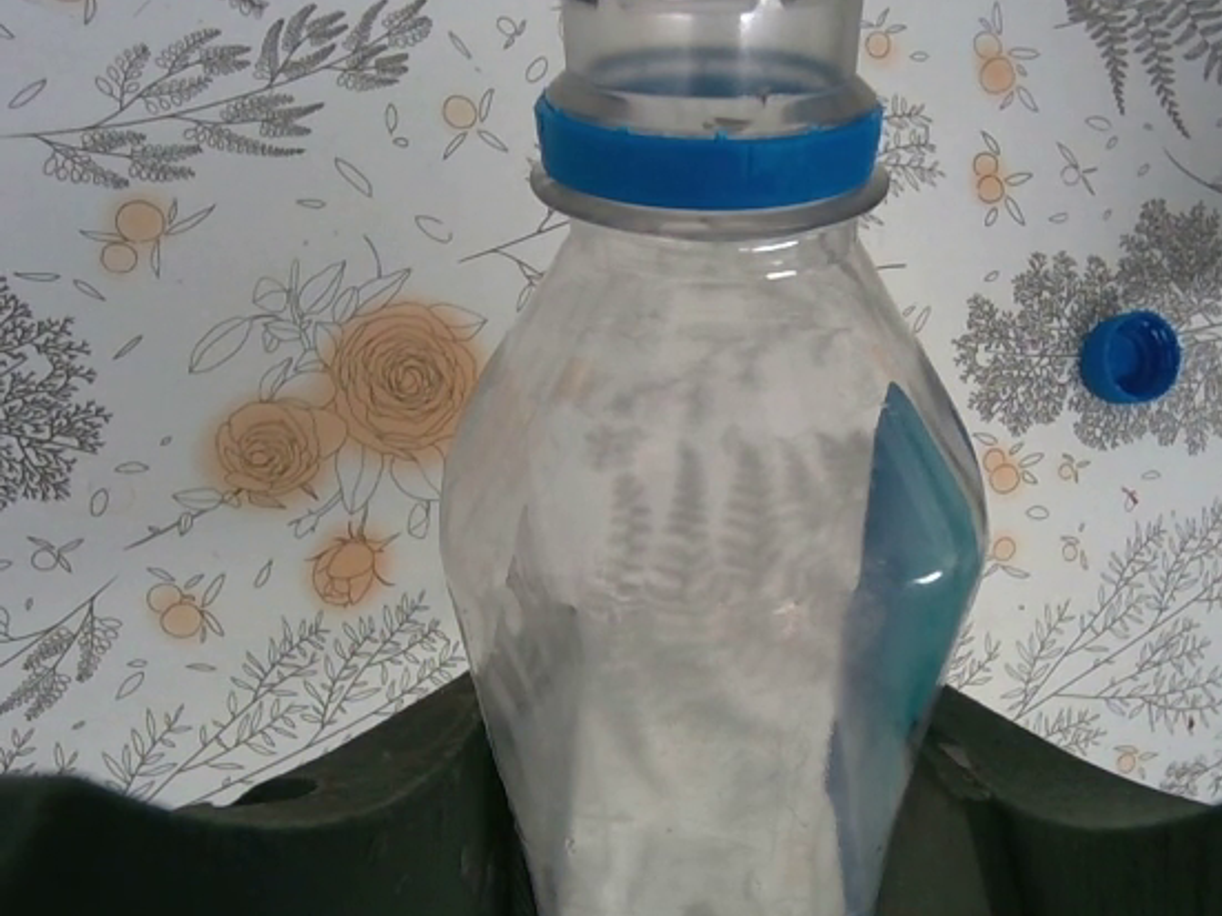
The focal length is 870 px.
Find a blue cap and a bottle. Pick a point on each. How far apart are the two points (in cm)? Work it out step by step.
Blue cap: pixel (1132, 360), depth ≈ 30.0 cm
Bottle: pixel (713, 533), depth ≈ 7.7 cm
Offset across the image ≈ 15.9 cm
Depth offset = 30.0 - 7.7 = 22.3 cm
Straight-line distance = √(offset across the image² + depth offset²) = √(15.9² + 22.3²) = 27.4 cm
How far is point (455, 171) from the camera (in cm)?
24.7
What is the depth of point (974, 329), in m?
0.290
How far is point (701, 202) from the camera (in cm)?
7.3
